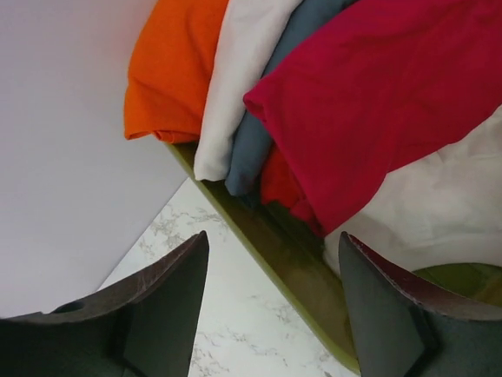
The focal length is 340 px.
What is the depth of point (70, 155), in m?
0.384
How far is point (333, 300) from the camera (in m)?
0.286
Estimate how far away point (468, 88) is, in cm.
26.6
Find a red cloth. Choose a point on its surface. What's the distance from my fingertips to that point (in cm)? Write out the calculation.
Where the fingertips would meet: pixel (272, 242), depth ≈ 14.9 cm
Red cloth: pixel (413, 65), depth ≈ 26.5 cm
Ahead = object depth - fingertip depth = 26.5 - 14.9 = 11.6 cm
Right of the fingertips ≈ 11.0 cm
Down from the fingertips ≈ -12.2 cm
Distance = √(ahead² + right² + down²) = √(11.6² + 11.0² + (-12.2)²) = 20.1 cm
